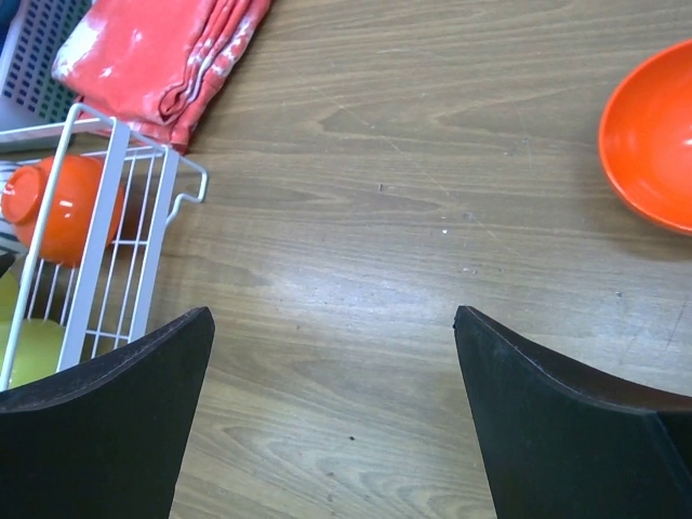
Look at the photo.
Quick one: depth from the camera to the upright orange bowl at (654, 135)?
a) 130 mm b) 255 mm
b) 255 mm
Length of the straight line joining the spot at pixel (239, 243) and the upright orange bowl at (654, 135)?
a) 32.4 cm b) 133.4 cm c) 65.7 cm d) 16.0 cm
a) 32.4 cm
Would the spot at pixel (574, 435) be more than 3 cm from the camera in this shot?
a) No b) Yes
b) Yes
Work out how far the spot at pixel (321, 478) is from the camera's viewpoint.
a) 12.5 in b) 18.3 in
a) 12.5 in
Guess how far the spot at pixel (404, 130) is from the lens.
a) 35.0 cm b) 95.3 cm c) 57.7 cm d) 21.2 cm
a) 35.0 cm
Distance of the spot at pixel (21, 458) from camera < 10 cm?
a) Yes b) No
a) Yes
